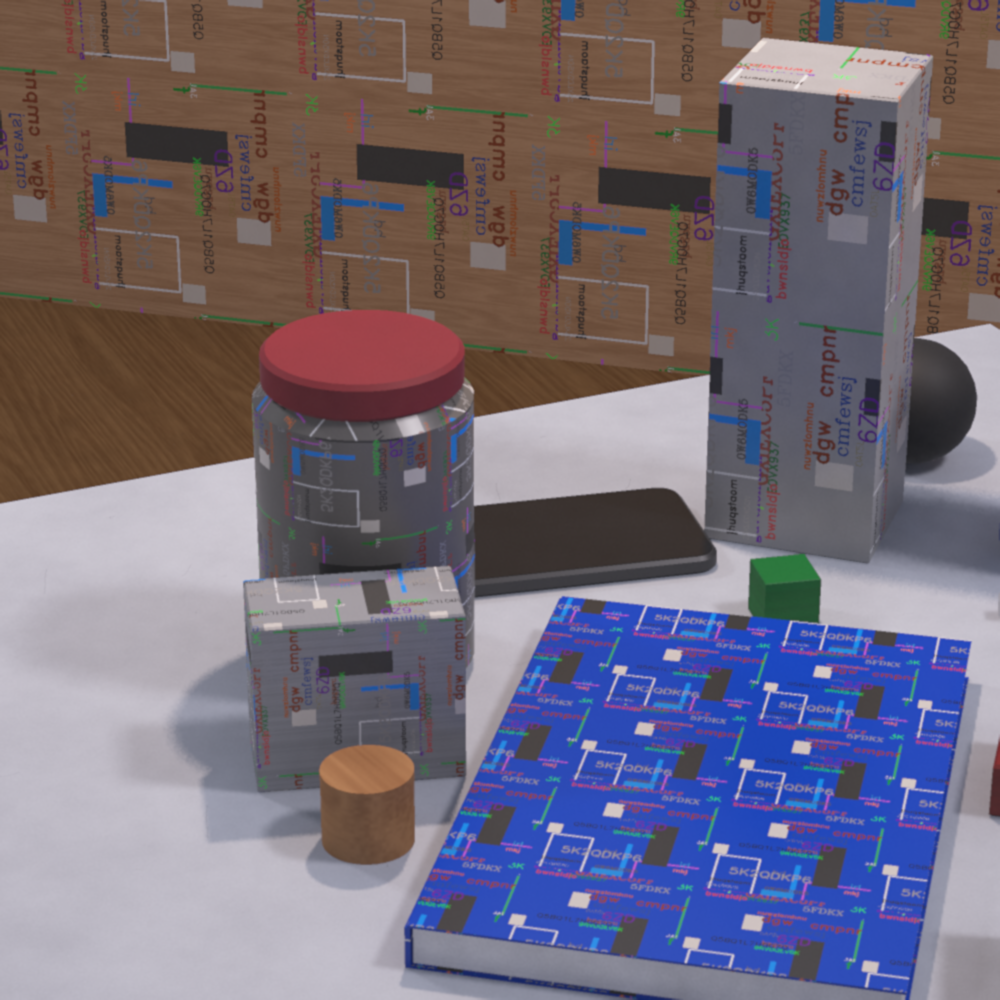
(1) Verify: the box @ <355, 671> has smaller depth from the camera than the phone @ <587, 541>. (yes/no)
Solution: yes
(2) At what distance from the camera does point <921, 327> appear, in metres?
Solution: 3.659 metres
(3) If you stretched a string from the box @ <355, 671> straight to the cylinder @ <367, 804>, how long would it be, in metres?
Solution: 0.058 metres
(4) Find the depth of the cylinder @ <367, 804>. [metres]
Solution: 0.993 metres
